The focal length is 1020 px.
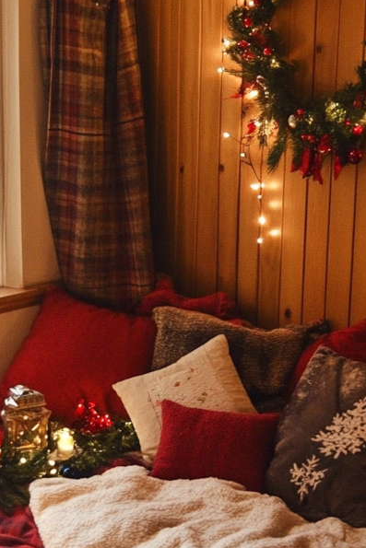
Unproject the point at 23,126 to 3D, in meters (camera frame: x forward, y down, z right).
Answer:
(3.55, -0.52, -0.56)

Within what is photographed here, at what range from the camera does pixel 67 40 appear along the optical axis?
3477mm

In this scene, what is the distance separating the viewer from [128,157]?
367cm

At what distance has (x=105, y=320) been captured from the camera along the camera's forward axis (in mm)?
3487

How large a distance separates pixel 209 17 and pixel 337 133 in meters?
0.70

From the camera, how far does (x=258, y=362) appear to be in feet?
10.7

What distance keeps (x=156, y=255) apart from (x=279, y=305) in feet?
1.98

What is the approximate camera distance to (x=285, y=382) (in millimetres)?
3232

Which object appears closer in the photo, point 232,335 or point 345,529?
point 345,529

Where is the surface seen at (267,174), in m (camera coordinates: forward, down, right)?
(3.48, -0.34, 0.29)

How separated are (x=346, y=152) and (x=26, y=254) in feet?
3.94

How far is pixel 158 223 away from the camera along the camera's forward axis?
12.7 feet

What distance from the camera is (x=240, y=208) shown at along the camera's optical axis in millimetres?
3578

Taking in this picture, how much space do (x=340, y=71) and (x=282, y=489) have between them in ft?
4.33

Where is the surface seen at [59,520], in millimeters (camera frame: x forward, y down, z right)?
(2654, 648, -324)

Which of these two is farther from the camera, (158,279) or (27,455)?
(158,279)

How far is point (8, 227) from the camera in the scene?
365 cm

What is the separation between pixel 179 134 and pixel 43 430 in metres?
1.25

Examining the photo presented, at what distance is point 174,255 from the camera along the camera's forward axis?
3841 mm

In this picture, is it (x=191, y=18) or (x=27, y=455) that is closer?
(x=27, y=455)

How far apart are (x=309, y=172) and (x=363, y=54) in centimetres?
40
